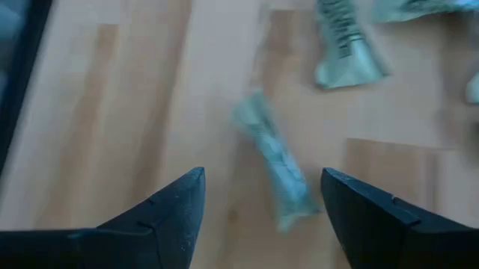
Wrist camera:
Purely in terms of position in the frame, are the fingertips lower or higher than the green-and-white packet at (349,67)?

lower

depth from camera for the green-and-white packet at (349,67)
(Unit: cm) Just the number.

11.5

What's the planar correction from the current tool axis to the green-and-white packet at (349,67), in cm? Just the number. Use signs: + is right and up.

(3.9, 4.6)

